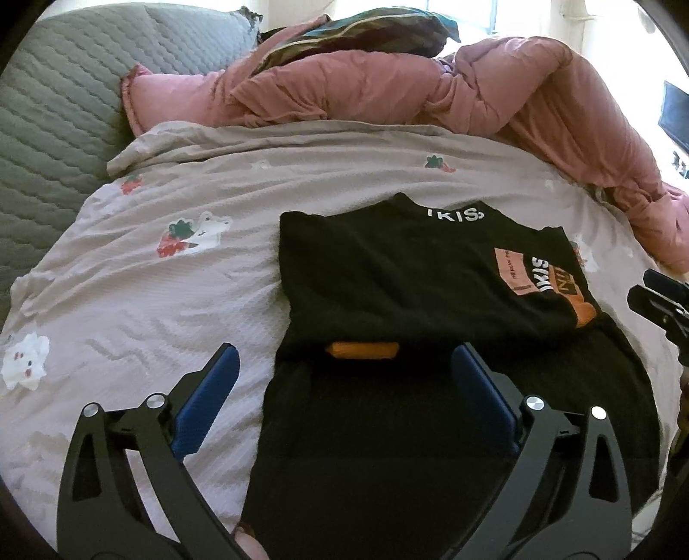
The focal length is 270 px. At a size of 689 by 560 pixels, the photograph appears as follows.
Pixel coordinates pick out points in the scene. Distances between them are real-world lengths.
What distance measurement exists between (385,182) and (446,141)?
0.239 metres

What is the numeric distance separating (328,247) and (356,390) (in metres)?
0.131

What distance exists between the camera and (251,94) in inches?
16.34

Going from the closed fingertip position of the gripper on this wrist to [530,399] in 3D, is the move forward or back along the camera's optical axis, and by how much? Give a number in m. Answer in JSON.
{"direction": "back", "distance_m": 0.068}

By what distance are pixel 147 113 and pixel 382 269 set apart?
0.664m

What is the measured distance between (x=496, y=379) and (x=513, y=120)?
717mm

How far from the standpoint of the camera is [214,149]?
43.4 centimetres

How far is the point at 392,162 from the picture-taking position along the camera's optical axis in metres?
0.419

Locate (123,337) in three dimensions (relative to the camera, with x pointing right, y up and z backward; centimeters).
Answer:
(-20.8, -5.8, -18.1)

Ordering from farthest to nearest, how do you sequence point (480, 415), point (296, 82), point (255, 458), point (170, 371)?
point (296, 82) → point (170, 371) → point (255, 458) → point (480, 415)

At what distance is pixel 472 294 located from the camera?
0.219 m

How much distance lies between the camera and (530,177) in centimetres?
45.1

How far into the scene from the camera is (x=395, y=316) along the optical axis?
0.618 ft

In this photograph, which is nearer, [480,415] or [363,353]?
[480,415]

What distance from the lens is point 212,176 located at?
380mm

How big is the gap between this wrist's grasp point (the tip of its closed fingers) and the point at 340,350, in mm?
46

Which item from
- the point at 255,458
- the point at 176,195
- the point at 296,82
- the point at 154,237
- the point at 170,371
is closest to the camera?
the point at 255,458

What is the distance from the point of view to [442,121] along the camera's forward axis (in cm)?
48.6

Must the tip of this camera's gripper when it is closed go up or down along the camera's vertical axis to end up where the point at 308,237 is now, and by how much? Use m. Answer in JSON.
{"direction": "up", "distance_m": 0.071}

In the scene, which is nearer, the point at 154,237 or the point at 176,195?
the point at 154,237

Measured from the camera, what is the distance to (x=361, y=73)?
0.437 m

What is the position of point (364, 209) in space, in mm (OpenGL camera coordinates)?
(26, 80, -319)

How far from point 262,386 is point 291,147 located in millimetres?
423

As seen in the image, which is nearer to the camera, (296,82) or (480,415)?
(480,415)

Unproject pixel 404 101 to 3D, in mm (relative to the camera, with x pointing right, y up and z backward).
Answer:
(126, 362, -458)

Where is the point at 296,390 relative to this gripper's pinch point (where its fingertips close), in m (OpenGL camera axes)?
(-0.031, -0.040, -0.029)

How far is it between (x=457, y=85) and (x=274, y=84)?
15.31 inches
